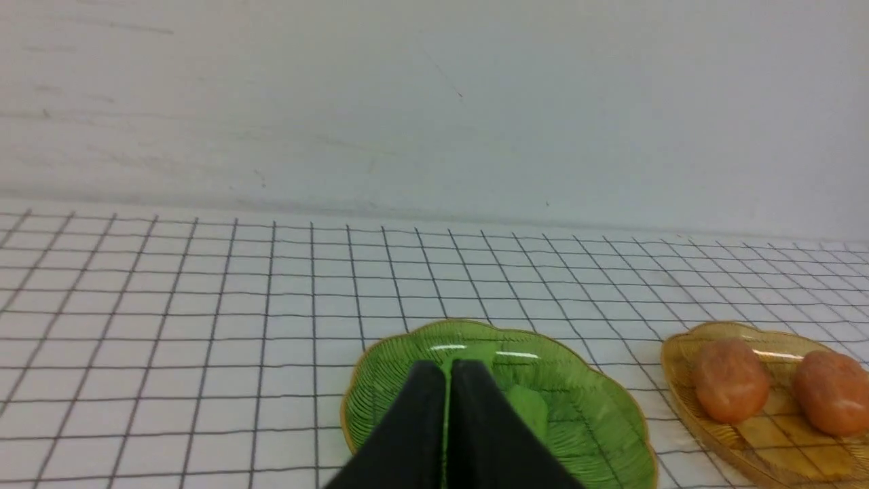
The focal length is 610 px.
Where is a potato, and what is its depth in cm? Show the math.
Position in the image: (731, 379)
Edges: (697, 395), (761, 364)
Size in pixels = √((761 - 697)² + (395 - 364)²) = 71 px
Actual size ≈ 6.8 cm
Distance from the camera = focal length · actual size / size in pixels = 610 · 6.8 / 71 = 58.4 cm
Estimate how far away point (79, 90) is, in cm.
71.4
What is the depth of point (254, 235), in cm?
77.2
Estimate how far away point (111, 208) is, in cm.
77.5
